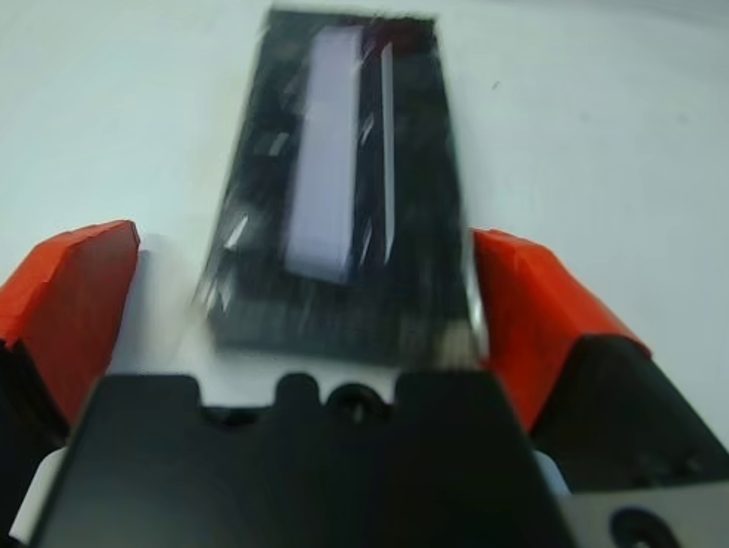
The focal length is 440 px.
For my depth test, please say which of pixel x=289, y=343 and the lid at x=338, y=185 is the farther object. Answer in JSON.
Answer: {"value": "lid at x=338, y=185"}
Please compare pixel x=617, y=254 and pixel x=468, y=52 and say which is nearer to the camera. Answer in JSON.
Answer: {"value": "pixel x=617, y=254"}
What's the distance from my viewpoint to pixel x=201, y=344 (centimeters)? Answer in JSON.
Answer: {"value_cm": 10.5}
For this image, is the camera closer to pixel x=428, y=185 or not, when compared with pixel x=117, y=102? Answer in JSON.
Answer: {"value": true}
